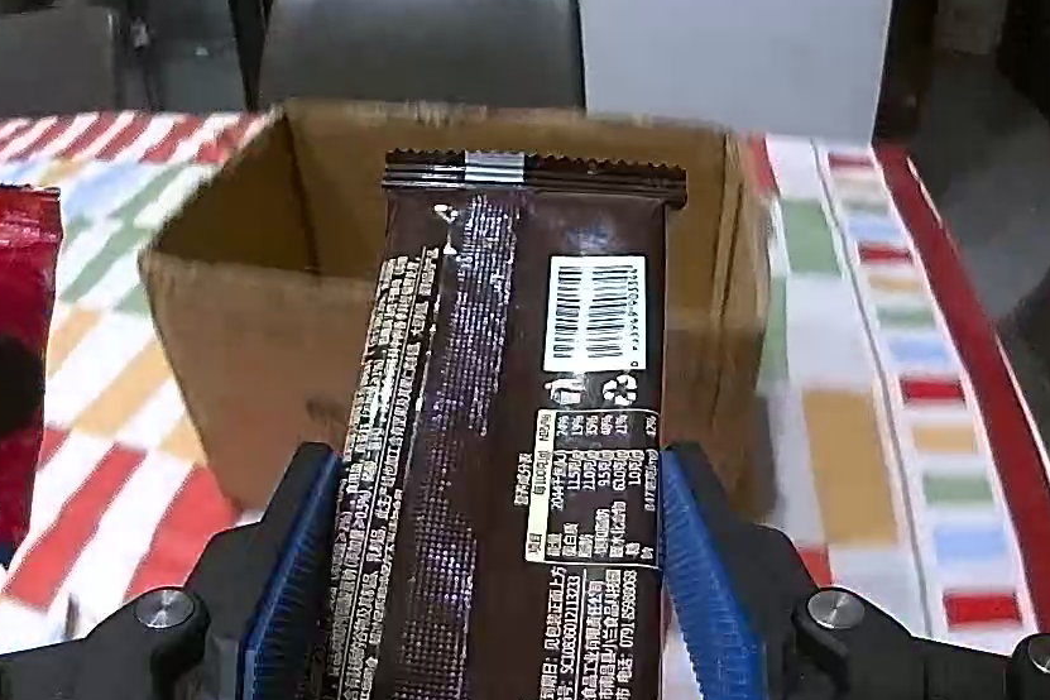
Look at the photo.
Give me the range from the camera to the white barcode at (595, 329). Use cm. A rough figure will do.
13 cm, roughly.

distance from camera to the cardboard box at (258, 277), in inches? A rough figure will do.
10 in from the camera.

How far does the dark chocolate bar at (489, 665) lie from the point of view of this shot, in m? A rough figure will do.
It's roughly 0.09 m from the lens.

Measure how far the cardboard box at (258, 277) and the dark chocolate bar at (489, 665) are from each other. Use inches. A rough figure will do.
approx 8 in

